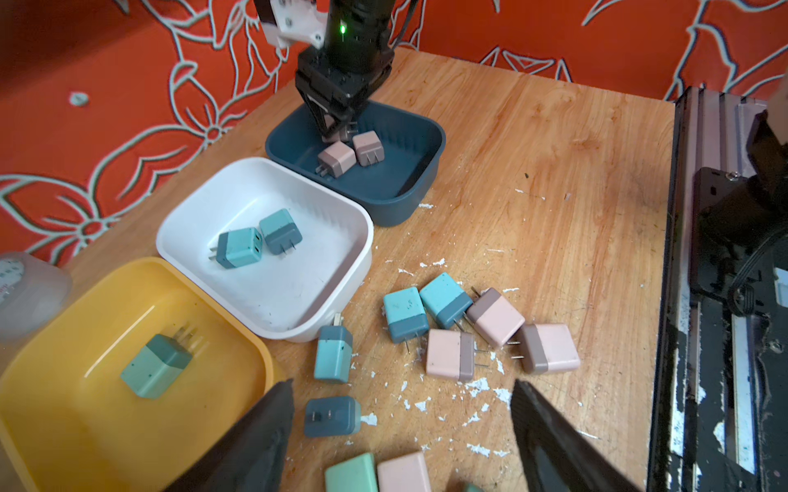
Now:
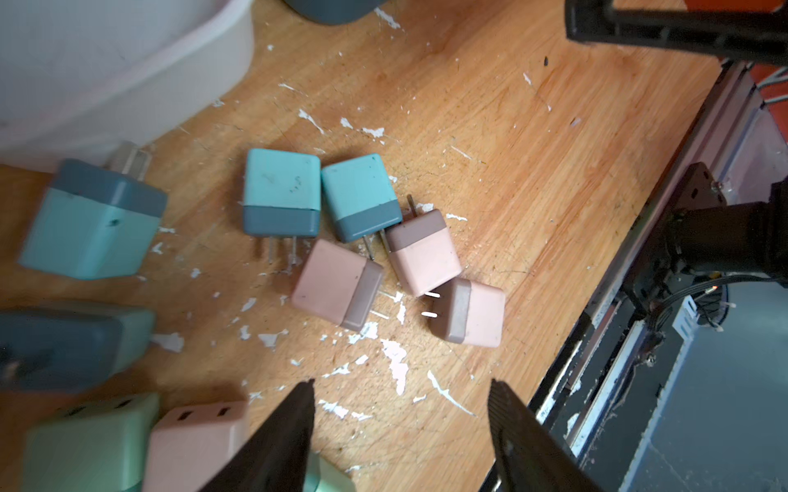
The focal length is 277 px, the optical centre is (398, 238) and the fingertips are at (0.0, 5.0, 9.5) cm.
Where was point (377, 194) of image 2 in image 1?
[452, 292]
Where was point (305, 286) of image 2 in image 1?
[431, 358]
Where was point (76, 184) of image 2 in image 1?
[327, 335]
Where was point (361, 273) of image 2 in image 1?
[460, 340]
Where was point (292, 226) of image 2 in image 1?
[414, 326]
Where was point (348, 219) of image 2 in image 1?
[441, 312]
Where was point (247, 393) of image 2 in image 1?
[419, 446]
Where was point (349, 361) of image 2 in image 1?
[476, 411]
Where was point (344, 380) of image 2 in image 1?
[479, 425]
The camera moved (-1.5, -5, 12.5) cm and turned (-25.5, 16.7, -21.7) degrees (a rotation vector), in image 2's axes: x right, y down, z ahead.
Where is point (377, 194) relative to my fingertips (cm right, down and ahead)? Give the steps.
Match in image 1: (452, 292)
Lens distortion: small, but non-square pixels can throw off triangulation
Estimated depth: about 17.3 cm
Right of the camera = (x - centre x) * depth / focal length = (377 - 398) * 17.3 / 277 = -1.3 cm
Down from the camera = (y - centre y) * depth / focal length = (194 - 238) * 17.3 / 277 = -2.7 cm
From the fingertips = (right, down, depth) - fingertips = (-1.3, -2.7, 17.3) - (0.0, 5.0, 9.5) = (-1.3, -7.7, 7.8) cm
Between the fingers? no
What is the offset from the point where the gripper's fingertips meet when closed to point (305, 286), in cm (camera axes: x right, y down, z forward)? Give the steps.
Match in image 1: (431, 358)
Lens distortion: small, but non-square pixels can throw off triangulation
Estimated depth: about 15.6 cm
Right of the camera = (x - centre x) * depth / focal length = (305 - 398) * 15.6 / 277 = -5.2 cm
Down from the camera = (y - centre y) * depth / focal length = (286 - 238) * 15.6 / 277 = 2.7 cm
From the fingertips = (right, down, depth) - fingertips = (-5.2, 2.7, 15.6) - (0.0, 5.0, 9.5) = (-5.2, -2.3, 6.1) cm
Between the fingers? no
